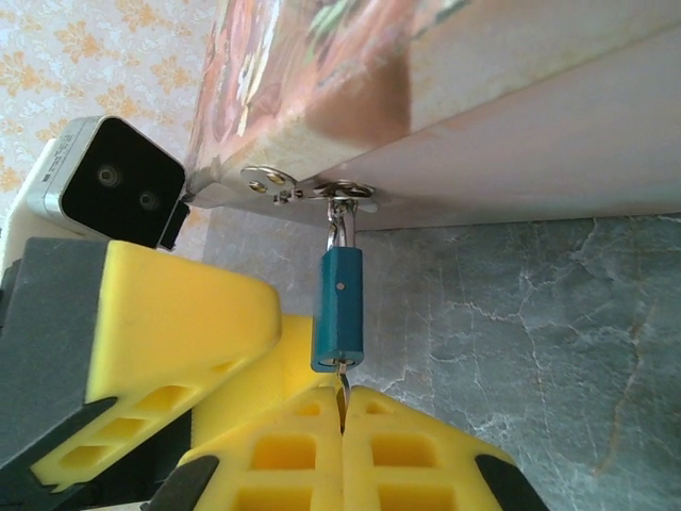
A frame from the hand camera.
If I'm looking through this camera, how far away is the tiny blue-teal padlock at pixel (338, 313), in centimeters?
Roughly 9.1 centimeters.
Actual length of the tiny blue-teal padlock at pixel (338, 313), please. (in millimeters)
Roughly 26 millimeters.
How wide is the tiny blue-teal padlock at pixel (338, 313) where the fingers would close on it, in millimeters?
Roughly 11 millimeters.
